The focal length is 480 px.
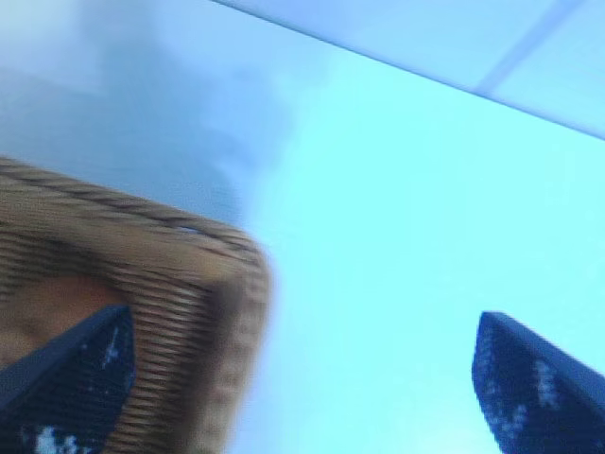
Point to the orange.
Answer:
(53,303)

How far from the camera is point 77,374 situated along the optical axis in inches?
3.66

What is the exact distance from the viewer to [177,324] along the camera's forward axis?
12.22 inches

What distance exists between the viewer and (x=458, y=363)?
0.31 m

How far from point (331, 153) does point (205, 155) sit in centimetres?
8.5

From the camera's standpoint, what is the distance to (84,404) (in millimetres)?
97

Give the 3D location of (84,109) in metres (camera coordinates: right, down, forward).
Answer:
(-0.152, -0.074, 0.337)

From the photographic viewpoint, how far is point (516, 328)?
0.11 m

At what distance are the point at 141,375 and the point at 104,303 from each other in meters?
0.05

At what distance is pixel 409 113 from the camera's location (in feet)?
1.08

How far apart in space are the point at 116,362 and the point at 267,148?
9.13 inches

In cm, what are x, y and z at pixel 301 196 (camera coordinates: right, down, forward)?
(-0.3, -1.3, 32.2)

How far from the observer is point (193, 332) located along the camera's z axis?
12.13 inches

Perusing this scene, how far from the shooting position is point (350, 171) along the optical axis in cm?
32.4

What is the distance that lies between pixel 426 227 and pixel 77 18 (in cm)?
28.5
